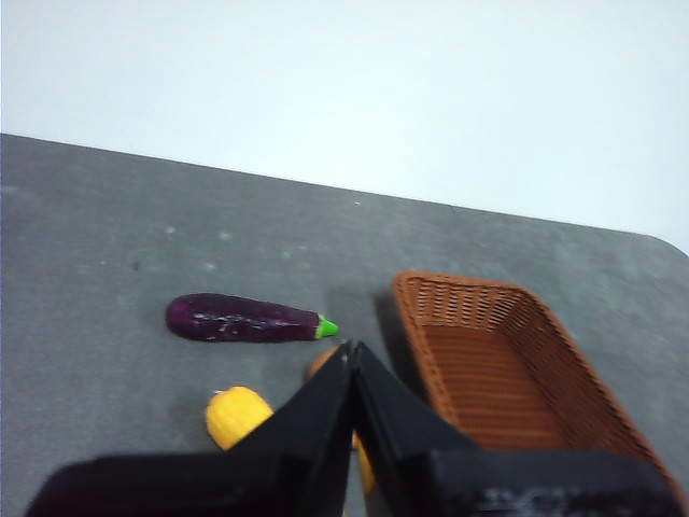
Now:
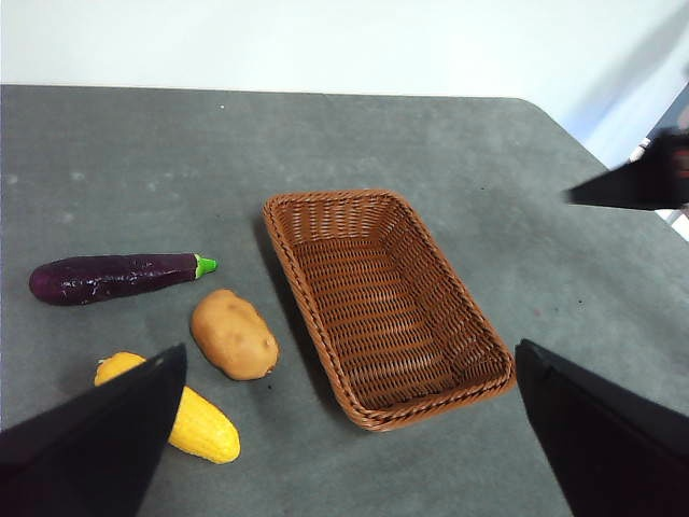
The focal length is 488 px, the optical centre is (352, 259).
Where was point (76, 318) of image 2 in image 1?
[200, 352]
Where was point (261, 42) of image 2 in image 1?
[400, 151]
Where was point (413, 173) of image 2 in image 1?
[541, 284]
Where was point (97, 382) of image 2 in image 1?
[210, 410]
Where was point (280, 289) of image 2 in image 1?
[397, 366]
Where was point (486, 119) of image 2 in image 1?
[617, 248]
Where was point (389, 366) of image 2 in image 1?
hidden
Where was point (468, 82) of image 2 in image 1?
[598, 212]
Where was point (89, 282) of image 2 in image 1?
[221, 318]
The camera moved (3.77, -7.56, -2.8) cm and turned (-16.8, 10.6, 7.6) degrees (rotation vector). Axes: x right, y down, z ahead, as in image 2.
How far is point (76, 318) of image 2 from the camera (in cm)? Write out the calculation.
In image 1: (200, 352)
Lens distortion: small
With the camera's turn undone = (200, 352) rotated by (16.8, -10.6, -7.6) degrees = (103, 236)
Shift in y = 236 - 318 = -82 px
Pixels from centre = 236 - 259 = -23 px
Depth = (focal length * move down - pixels from centre * move ahead) / shift = (488 * (-7.56) - (-23) * (-2.8)) / (-82) = (-3689.28 - 64.4) / (-82) = -3753.68 / (-82) = 45.8 cm
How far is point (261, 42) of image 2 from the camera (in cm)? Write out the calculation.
In image 1: (400, 151)
Lens distortion: small
With the camera's turn undone = (400, 151) rotated by (16.8, -10.6, -7.6) degrees = (282, -15)
Shift in y = -15 - 42 = -57 px
Pixels from centre = -15 - 259 = -274 px
Depth = (focal length * move down - pixels from centre * move ahead) / shift = (488 * (-7.56) - (-274) * (-2.8)) / (-57) = (-3689.28 - 767.2) / (-57) = -4456.48 / (-57) = 78.2 cm
